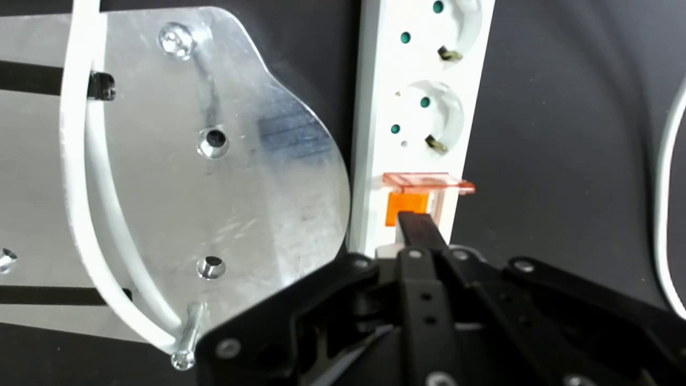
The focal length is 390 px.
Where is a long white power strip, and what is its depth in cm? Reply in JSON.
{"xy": [422, 35], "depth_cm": 17.3}
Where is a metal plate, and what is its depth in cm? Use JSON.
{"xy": [248, 207], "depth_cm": 20.8}
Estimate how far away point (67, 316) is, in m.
0.215
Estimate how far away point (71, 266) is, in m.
0.203
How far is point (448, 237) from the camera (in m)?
0.206
